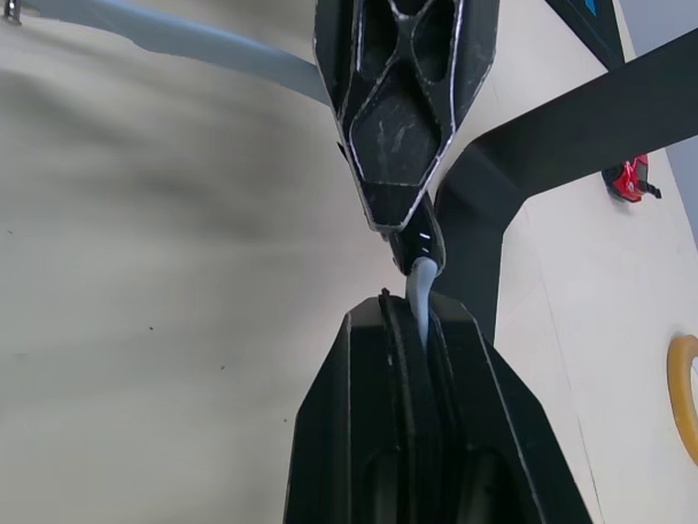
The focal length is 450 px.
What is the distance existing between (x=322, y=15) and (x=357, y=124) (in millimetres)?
19

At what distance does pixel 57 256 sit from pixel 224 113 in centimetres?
6.9

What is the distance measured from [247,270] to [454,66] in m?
0.090

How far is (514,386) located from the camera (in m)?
0.066

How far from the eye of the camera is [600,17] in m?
0.507

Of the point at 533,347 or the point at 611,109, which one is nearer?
the point at 611,109

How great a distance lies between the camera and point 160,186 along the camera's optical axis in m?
0.129

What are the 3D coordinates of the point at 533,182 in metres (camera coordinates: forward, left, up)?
(0.226, -0.093, 0.040)

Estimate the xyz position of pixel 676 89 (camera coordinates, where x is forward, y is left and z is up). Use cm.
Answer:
(16.2, -12.1, 6.4)

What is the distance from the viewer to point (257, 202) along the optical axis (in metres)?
0.149

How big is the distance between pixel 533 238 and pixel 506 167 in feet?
0.216

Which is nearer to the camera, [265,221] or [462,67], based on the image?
[462,67]

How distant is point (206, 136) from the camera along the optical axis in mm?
142

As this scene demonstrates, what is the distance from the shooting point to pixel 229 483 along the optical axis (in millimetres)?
120

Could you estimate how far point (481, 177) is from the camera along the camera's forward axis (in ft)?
0.736

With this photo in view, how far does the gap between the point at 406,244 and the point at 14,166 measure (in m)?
0.096

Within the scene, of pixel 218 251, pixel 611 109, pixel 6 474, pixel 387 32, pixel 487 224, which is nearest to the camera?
pixel 387 32

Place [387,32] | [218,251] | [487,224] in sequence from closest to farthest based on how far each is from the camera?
[387,32] → [218,251] → [487,224]

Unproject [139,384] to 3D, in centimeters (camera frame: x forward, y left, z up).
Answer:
(11.3, 5.2, -3.0)

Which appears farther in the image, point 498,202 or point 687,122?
point 498,202

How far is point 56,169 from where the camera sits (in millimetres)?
113

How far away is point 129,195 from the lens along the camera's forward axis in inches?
4.84

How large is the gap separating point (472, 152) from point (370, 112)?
16.5 cm
